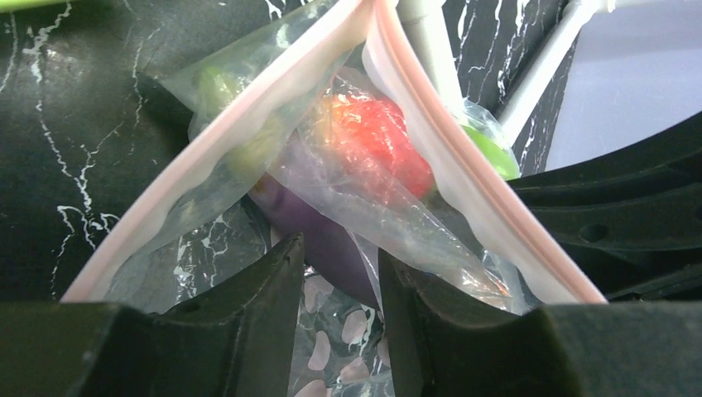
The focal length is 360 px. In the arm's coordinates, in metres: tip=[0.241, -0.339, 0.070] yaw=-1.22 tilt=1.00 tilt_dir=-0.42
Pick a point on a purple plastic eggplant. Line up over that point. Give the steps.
Purple plastic eggplant: at (286, 210)
Going straight down, the gripper lands at: (313, 236)
Error right in the picture ≈ -0.006 m
Error up in the picture ≈ 0.011 m
Picture right, in the arm's axes = (cos(yaw), sin(yaw)) = (cos(-1.22), sin(-1.22)) = (0.344, -0.939)
Picture up, in the arm's axes = (-sin(yaw), cos(yaw)) = (0.939, 0.344)
Move = error right · picture right + error up · picture up = -0.006 · (0.344, -0.939) + 0.011 · (0.939, 0.344) = (0.008, 0.009) m
Goal = tip + move = (0.241, -0.339) + (0.008, 0.009) = (0.249, -0.330) m
Length of the move = √(0.008² + 0.009²) = 0.012 m
Lined up already (within 0.02 m)? 0.012 < 0.02, so yes
